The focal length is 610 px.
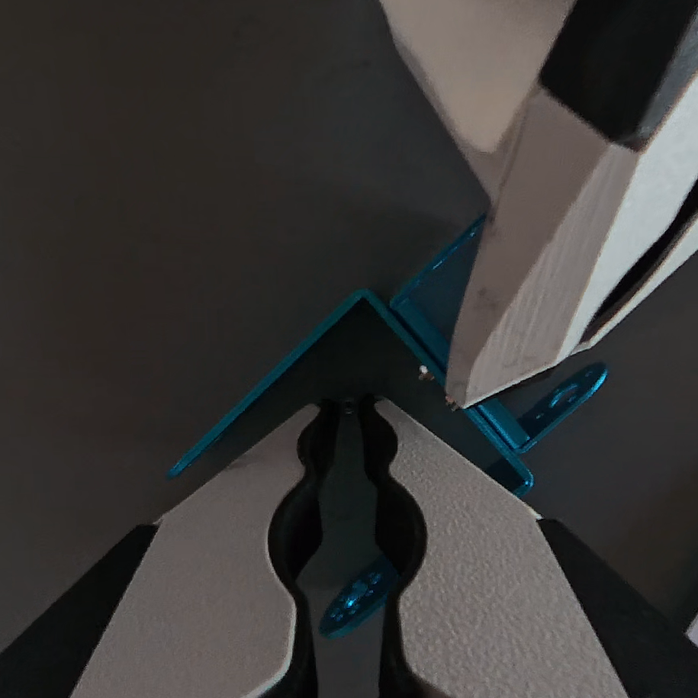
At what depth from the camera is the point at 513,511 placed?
0.094 meters

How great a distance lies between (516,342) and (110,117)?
11.0cm

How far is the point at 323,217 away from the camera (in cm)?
15.3

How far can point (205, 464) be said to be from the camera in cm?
15.8

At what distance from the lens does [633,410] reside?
0.150 metres

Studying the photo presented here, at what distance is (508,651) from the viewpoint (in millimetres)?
69

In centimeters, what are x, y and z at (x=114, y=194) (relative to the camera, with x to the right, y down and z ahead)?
(-5.6, -3.4, 15.6)

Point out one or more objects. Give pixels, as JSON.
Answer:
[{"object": "bracket", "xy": [313, 360]}]

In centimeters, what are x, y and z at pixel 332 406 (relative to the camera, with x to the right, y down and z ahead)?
(-0.4, 1.4, 13.3)

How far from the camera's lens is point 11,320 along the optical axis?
159 millimetres

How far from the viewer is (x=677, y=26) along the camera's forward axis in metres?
0.062

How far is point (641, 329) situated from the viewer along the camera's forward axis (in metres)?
0.149
